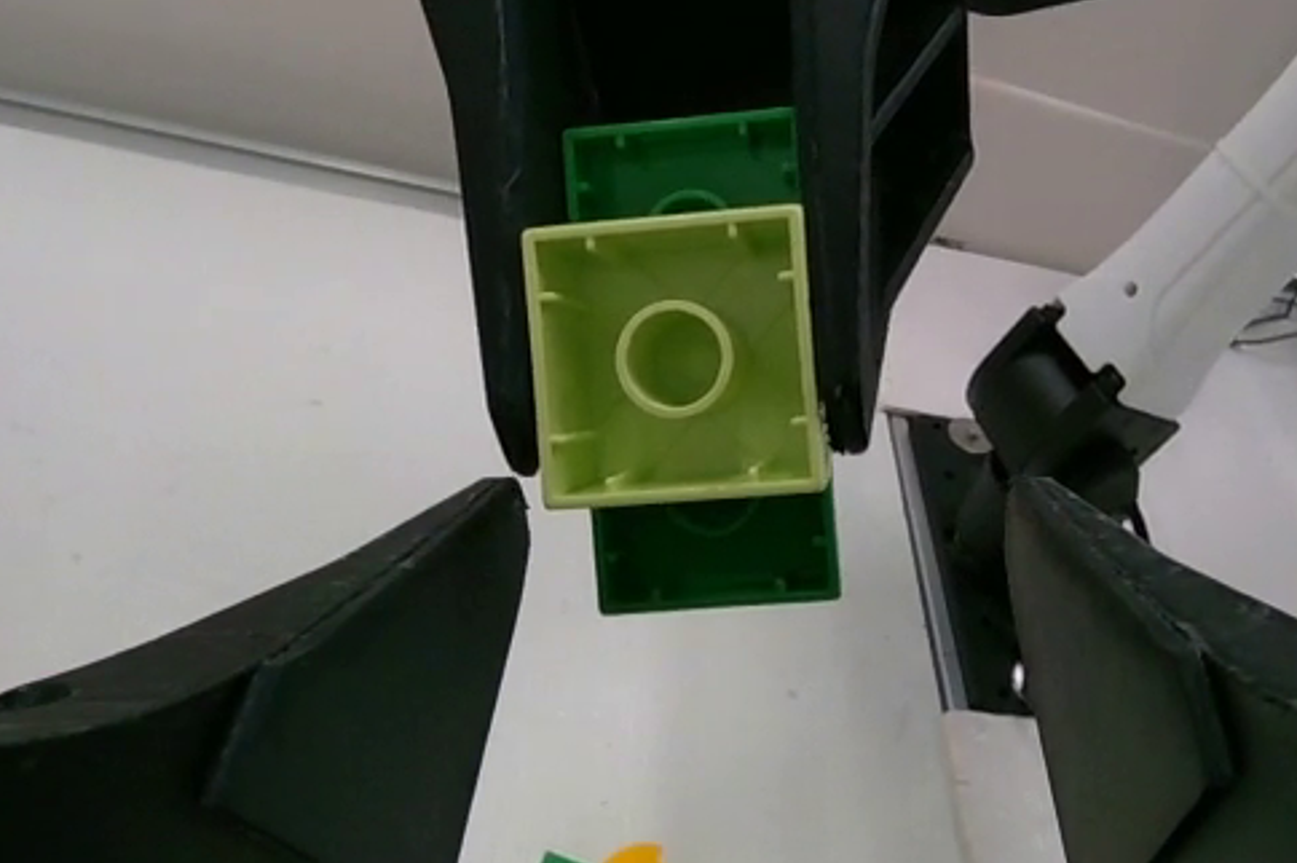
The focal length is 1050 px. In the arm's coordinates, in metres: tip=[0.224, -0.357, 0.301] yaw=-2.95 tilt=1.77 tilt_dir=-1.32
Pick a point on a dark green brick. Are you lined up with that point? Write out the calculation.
Dark green brick: at (716, 558)
Going straight down, the gripper lands at: (757, 498)
Error right in the picture ~ -0.006 m
Error up in the picture ~ -0.015 m
Picture right, in the arm's axes = (cos(yaw), sin(yaw)) = (cos(-2.95), sin(-2.95)) = (-0.982, -0.190)
Picture up, in the arm's axes = (-sin(yaw), cos(yaw)) = (0.190, -0.982)
Move = error right * picture right + error up * picture up = -0.006 * (-0.982, -0.190) + (-0.015) * (0.190, -0.982) = (0.003, 0.016) m
Goal = tip + move = (0.224, -0.357) + (0.003, 0.016) = (0.227, -0.341) m
Length of the move = sqrt(0.003**2 + 0.016**2) = 0.016 m
Lined up (within 0.02 m)? 0.016 < 0.02, so yes
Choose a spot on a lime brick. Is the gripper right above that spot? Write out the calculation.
Lime brick: at (679, 352)
Going straight down, the gripper lands at: (757, 498)
Error right in the picture ~ -0.017 m
Error up in the picture ~ -0.010 m (as if seen from straight overhead; perspective puts the point's pixel above the landing spot)
Picture right, in the arm's axes = (cos(yaw), sin(yaw)) = (cos(-2.95), sin(-2.95)) = (-0.982, -0.190)
Picture up, in the arm's axes = (-sin(yaw), cos(yaw)) = (0.190, -0.982)
Move = error right * picture right + error up * picture up = -0.017 * (-0.982, -0.190) + (-0.010) * (0.190, -0.982) = (0.015, 0.013) m
Goal = tip + move = (0.224, -0.357) + (0.015, 0.013) = (0.239, -0.344) m
Length of the move = sqrt(0.015**2 + 0.013**2) = 0.01985 m
Lined up (within 0.02 m)? 0.01985 < 0.02, so yes
